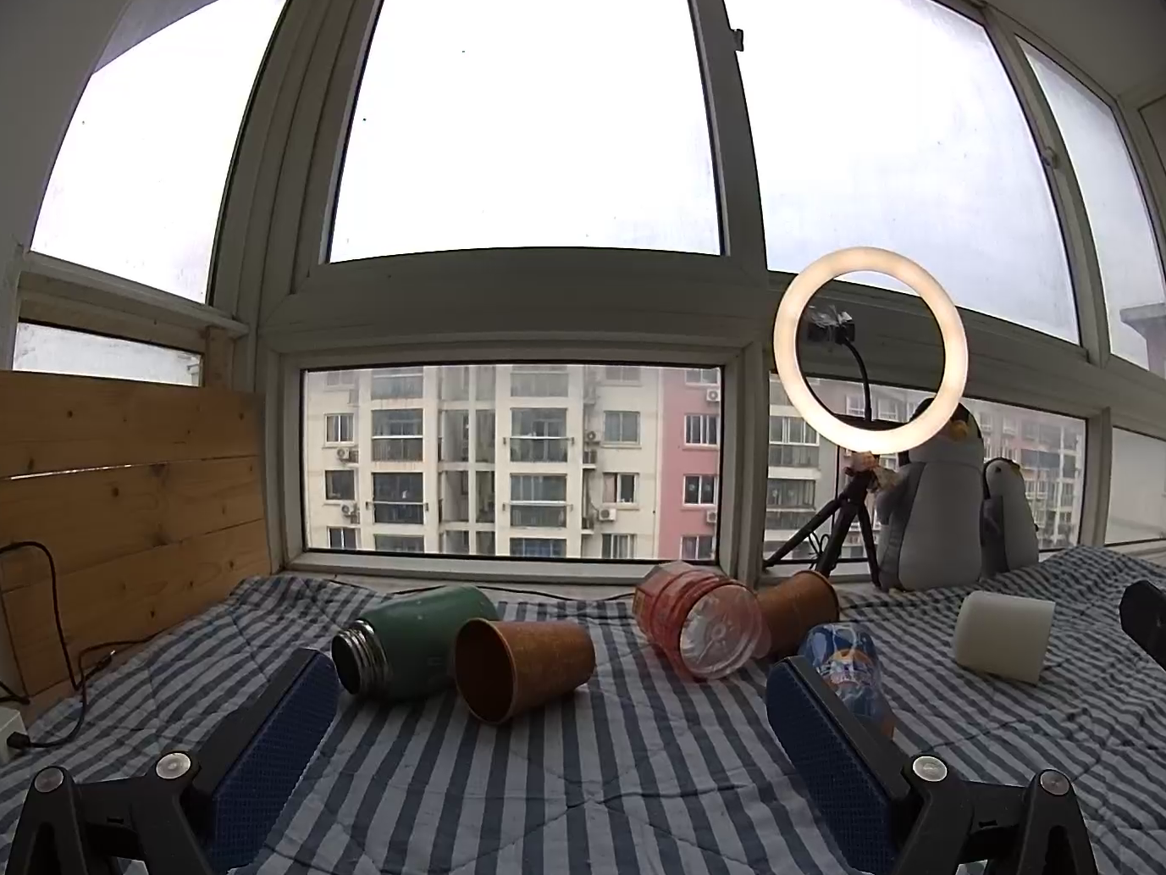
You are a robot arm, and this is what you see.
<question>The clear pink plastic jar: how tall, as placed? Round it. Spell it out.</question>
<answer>three inches</answer>
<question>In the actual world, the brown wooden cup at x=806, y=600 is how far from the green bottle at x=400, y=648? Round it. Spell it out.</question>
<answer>fourteen inches</answer>
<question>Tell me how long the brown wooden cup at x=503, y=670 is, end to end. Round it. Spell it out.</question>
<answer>four inches</answer>
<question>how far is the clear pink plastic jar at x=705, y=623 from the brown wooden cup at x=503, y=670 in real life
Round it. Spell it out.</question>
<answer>six inches</answer>
